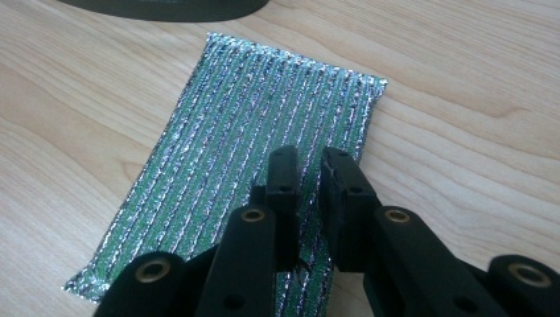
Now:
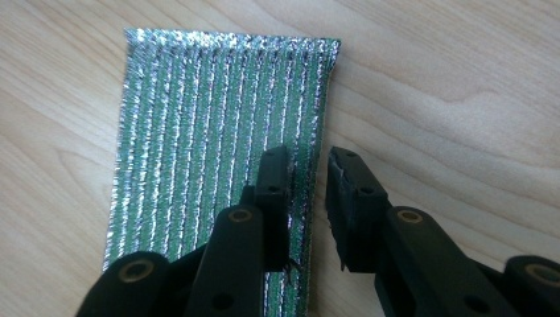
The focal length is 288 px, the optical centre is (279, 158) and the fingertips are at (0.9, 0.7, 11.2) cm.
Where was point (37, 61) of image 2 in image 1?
[115, 84]
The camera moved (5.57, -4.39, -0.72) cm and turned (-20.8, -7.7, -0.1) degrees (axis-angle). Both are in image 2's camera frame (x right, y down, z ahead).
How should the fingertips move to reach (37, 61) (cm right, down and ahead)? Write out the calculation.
Same point in image 1: (115, 84)
Lens distortion: small
Corrected for the turn = (115, 84) rotated by (20.8, 7.7, 0.1) degrees = (140, -35)
Shift in x = 140 - 37 = 103 px
Pixels from centre = 140 - 279 = -139 px
Depth = (focal length × move right - pixels from centre × move ahead) / shift = (288 × 5.57 - (-139) × (-0.72)) / 103 = (1604.16 - 100.08) / 103 = 1504.08 / 103 = 14.6 cm
Right of the camera ≈ -12.4 cm
Down from the camera ≈ -5.0 cm
From the fingertips = (right, down, depth) - fingertips = (-12.4, -5.0, 14.6) - (0.9, 0.7, 11.2) = (-13.3, -5.7, 3.4) cm
Between the fingers? no
